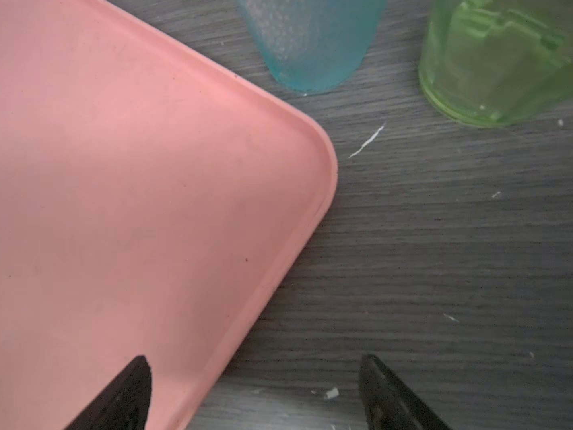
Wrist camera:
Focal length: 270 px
Q: Does the extended centerline of the gripper come within 0.8 in of the tray near (320, 203)? (yes/no)
A: no
Q: Compute the distance along the gripper's forward axis from the finger tips to the tray near (320, 203). Tell me briefly.
A: Roughly 2.3 in.
